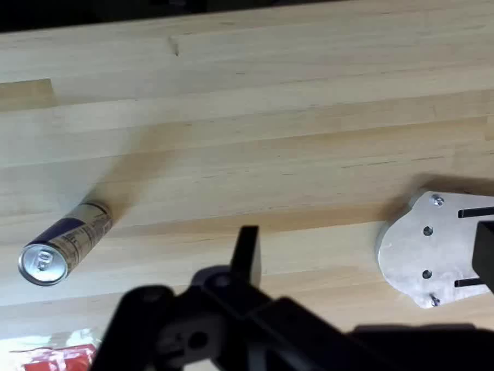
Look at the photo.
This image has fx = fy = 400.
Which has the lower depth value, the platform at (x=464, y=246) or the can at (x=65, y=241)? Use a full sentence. Of the can at (x=65, y=241) and the platform at (x=464, y=246), the one nearer the lens is the can.
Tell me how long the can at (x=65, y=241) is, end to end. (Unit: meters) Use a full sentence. The span of the can at (x=65, y=241) along its longest direction is 0.136 m.
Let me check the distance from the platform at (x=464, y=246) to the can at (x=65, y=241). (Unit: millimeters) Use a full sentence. The direct distance between the platform at (x=464, y=246) and the can at (x=65, y=241) works out to 515 mm.
